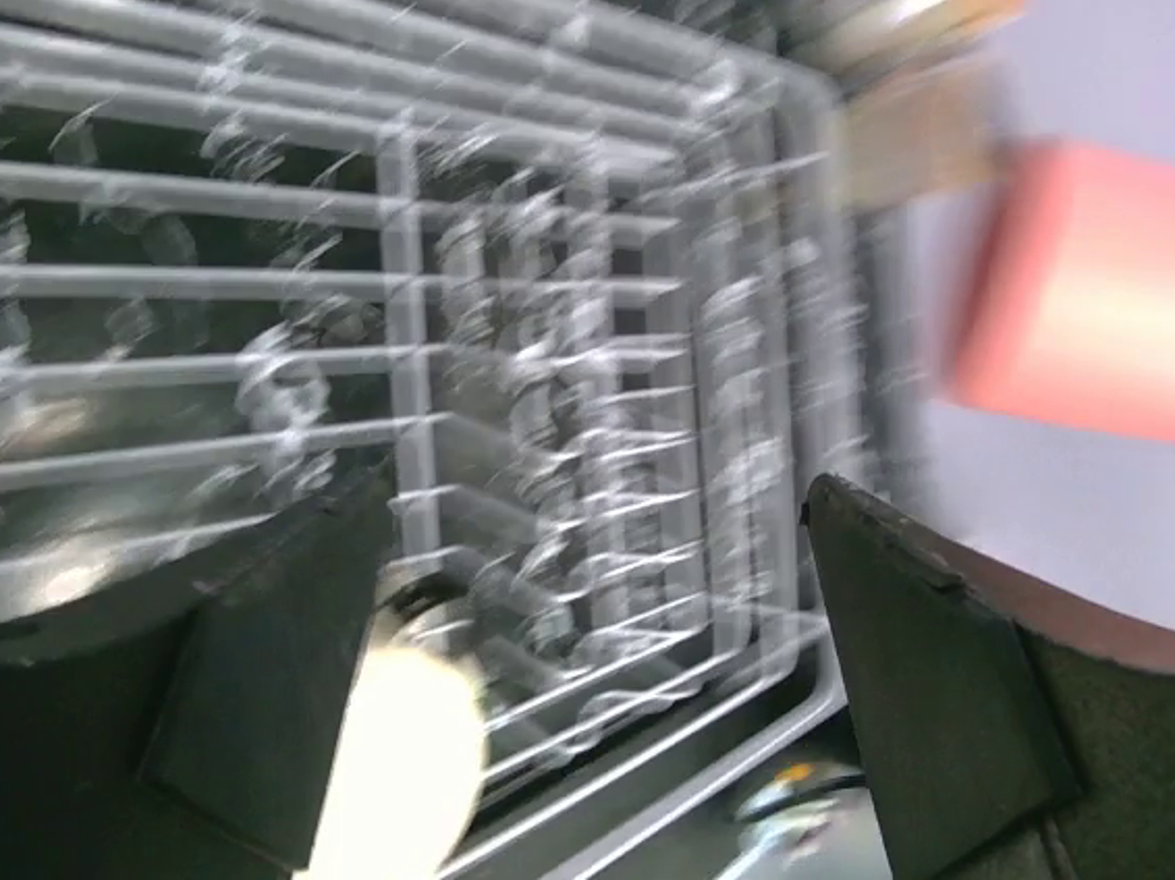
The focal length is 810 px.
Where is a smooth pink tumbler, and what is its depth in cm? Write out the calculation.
Pixel: (1117, 314)
Edge pixels: (1105, 430), (1157, 161)
Size in pixels = √((1157 - 1105)² + (430 - 161)²) = 274 px
True size ≈ 7.0 cm
Depth = focal length × true size / size in pixels = 810 × 7.0 / 274 = 20.7 cm
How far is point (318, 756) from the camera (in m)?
0.12
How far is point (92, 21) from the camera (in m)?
0.28
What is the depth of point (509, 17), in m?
0.41
